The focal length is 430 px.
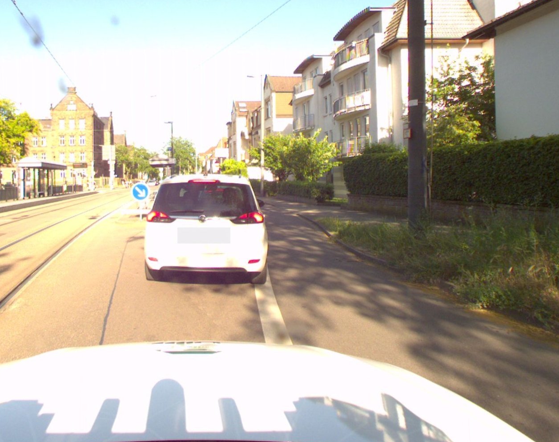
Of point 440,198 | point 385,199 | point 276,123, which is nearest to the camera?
point 440,198

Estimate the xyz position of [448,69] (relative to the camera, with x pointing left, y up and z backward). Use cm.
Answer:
(-750, 703, -2183)

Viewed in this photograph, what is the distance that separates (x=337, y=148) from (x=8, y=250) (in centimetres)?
2415

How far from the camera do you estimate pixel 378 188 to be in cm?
1779

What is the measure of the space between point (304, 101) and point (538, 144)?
2918 cm

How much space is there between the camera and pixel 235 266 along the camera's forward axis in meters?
6.00

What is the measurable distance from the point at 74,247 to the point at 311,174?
22.4 m

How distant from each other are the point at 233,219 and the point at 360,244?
16.9 feet

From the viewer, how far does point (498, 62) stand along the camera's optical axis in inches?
738

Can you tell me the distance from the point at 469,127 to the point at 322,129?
18.0 meters

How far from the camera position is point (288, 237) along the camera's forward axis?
12140mm

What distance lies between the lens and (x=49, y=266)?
22.9 ft

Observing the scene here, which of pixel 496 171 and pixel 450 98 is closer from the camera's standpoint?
pixel 496 171

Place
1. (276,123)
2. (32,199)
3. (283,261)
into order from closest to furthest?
1. (283,261)
2. (32,199)
3. (276,123)

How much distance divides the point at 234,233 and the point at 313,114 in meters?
31.9

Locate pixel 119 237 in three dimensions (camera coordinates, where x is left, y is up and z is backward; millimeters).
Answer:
(4320, -465, -11039)

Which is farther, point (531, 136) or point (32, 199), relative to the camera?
point (32, 199)

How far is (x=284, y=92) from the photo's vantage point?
4996 cm

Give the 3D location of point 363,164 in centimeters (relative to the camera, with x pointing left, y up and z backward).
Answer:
(-315, 228, -1841)

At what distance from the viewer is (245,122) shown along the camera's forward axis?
66.3 meters

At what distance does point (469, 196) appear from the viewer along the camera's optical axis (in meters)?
13.1

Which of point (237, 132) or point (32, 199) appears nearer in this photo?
point (32, 199)

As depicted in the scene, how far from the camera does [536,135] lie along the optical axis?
1119cm
